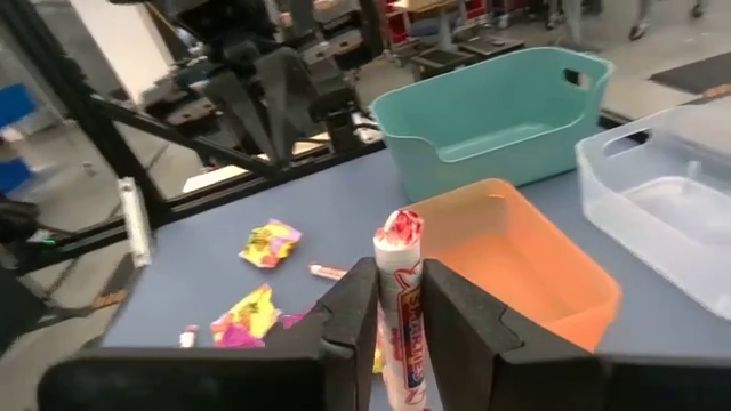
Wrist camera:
Compute the depth of the thin pale pink-white stick candy at <399, 303> in camera coordinates. Report lengths in cm. Leave out the unit. 9.9
Ranking pixel <447, 104> and pixel <450, 275> by distance from the camera, which comes out farther? pixel <447, 104>
From the camera's point of view, which is nearer: pixel <406, 174> or pixel <473, 352>? pixel <473, 352>
Pixel <107, 280> or pixel <234, 74>, which one's closer? pixel <234, 74>
Estimate depth: pixel <415, 194>. Report lengths in cm. Leave out the unit. 48.2
